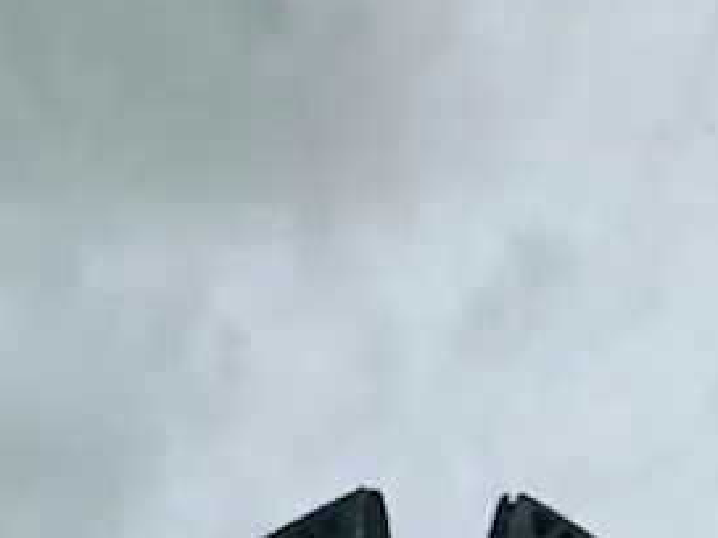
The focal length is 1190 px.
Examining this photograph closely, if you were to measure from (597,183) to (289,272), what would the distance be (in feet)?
0.162

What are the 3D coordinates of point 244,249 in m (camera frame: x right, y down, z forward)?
(-0.017, -0.003, 0.177)

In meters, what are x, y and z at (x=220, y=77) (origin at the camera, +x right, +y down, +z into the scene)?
(-0.020, -0.027, 0.175)

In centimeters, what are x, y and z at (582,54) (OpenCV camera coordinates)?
(3.4, -3.3, 18.0)

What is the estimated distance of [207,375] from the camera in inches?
7.02

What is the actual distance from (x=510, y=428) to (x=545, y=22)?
6.2cm

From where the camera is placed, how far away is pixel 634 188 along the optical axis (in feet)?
0.599

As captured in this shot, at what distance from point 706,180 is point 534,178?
2.8 cm

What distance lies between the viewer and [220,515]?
0.181 metres

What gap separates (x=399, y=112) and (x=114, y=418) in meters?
0.062

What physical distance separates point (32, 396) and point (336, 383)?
0.144 ft

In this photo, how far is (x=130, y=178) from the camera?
0.175m

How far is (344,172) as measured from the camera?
178mm

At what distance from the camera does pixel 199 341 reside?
0.582 feet

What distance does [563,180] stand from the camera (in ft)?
0.595

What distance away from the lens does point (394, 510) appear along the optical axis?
0.601 feet

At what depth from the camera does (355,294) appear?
18.0 centimetres

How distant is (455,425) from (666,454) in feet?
0.115
